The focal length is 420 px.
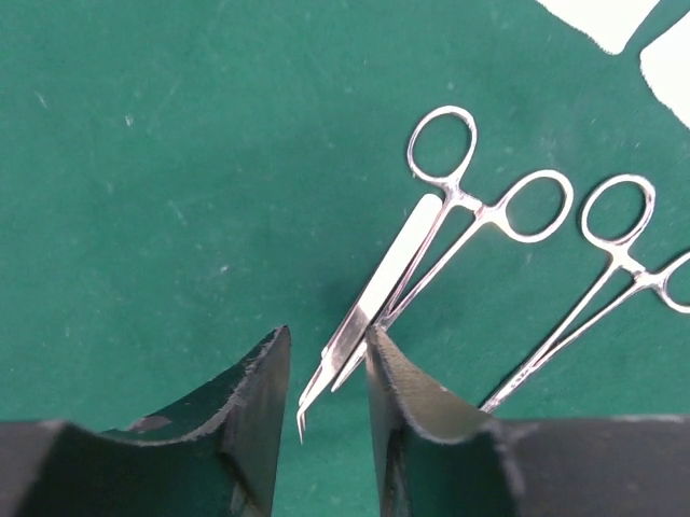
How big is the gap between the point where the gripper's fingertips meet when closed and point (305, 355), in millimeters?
43

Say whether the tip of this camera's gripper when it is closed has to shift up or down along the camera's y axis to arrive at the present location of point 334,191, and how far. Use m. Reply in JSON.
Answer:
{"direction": "up", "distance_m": 0.052}

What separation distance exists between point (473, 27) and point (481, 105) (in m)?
0.026

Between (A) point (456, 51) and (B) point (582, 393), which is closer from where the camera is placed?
(A) point (456, 51)

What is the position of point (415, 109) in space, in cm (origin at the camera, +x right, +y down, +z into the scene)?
(2.3, -5.6, 15.5)

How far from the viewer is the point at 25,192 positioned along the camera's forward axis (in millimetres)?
178

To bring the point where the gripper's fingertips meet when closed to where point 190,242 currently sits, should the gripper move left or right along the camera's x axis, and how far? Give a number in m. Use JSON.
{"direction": "left", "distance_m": 0.060}

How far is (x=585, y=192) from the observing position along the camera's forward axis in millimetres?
157

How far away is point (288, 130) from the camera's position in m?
0.161

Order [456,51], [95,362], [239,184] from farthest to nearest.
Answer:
1. [95,362]
2. [239,184]
3. [456,51]

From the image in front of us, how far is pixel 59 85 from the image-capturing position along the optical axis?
0.164m

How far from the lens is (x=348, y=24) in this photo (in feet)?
0.489

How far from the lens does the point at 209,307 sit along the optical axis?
7.23 inches

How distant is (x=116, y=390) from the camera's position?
0.656ft

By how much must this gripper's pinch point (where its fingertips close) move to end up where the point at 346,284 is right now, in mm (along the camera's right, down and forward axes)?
(6, -15, 27)

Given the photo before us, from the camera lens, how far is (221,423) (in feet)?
0.227

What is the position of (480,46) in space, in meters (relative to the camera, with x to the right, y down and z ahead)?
(0.045, -0.076, 0.147)

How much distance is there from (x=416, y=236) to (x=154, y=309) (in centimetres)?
11.9

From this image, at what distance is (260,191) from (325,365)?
0.263ft

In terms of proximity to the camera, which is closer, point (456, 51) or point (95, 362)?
point (456, 51)

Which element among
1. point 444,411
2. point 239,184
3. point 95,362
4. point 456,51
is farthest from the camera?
point 95,362

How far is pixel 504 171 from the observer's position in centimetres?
15.7

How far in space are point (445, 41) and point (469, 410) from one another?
5.02 inches

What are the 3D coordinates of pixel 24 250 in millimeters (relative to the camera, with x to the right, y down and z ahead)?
(-146, -5, 185)

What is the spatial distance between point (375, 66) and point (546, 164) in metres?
0.073

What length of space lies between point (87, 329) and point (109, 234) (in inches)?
1.91
